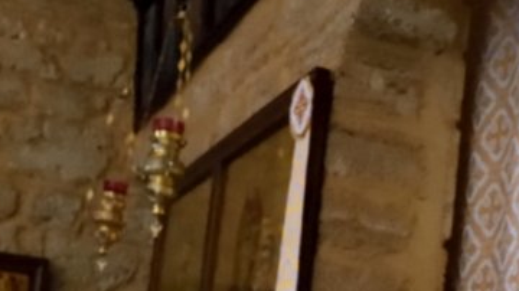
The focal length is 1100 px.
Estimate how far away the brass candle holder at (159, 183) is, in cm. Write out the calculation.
Edge pixels: (183, 119), (152, 236)
True size ≈ 33.1 cm
Apparent size = √((183 - 152)² + (236 - 119)²) = 121 px
Depth = focal length × true size / apparent size = 1100 × 33.1 / 121 = 300.9 cm
